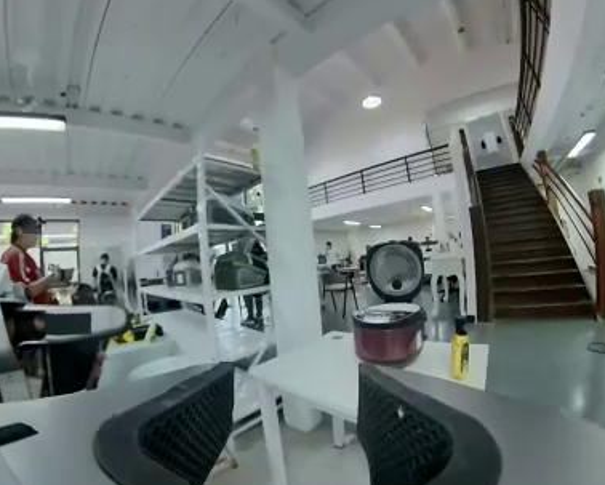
3D dist the cooker at [388, 333] to the surface at [392, 175]: 6.53 meters
the cooker at [388, 333] depth value: 0.75 meters
the surface at [392, 175] or the surface at [95, 143] nearer camera: the surface at [95, 143]
the surface at [312, 282] distance from lens: 1.62 meters
